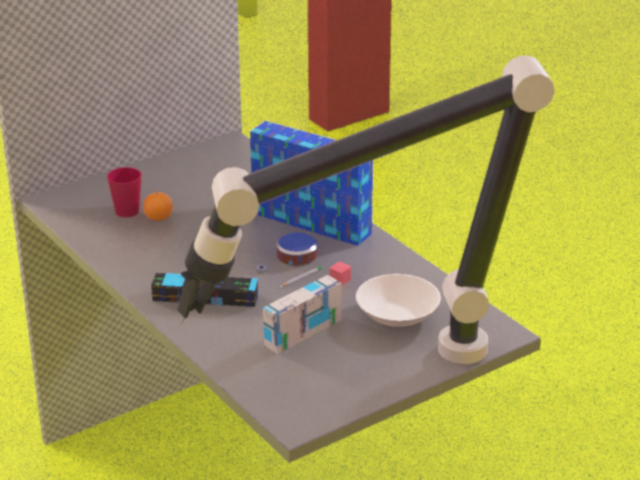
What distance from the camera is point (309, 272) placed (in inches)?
117.40

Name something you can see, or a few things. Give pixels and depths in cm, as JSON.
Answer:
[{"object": "box", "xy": [302, 314], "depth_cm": 275.5}]

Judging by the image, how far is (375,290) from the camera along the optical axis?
9.491 feet

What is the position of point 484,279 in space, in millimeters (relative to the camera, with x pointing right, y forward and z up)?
(298, 2655, -71)

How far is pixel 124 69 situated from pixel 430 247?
142.4cm

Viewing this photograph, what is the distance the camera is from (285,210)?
3.145 meters

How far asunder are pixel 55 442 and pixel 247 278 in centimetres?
98.5

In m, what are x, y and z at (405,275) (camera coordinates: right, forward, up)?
(0.169, 2.904, -0.070)

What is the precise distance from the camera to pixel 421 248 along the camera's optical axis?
440.8 cm

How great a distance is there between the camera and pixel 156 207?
123.62 inches

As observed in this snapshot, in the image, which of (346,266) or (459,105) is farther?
(346,266)

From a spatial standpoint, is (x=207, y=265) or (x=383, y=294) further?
(x=383, y=294)

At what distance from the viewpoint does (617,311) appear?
161.87 inches

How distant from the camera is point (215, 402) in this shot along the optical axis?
376.5cm

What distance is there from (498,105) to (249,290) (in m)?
0.678

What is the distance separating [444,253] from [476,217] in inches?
70.48

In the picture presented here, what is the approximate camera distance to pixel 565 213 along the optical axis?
4.583 metres
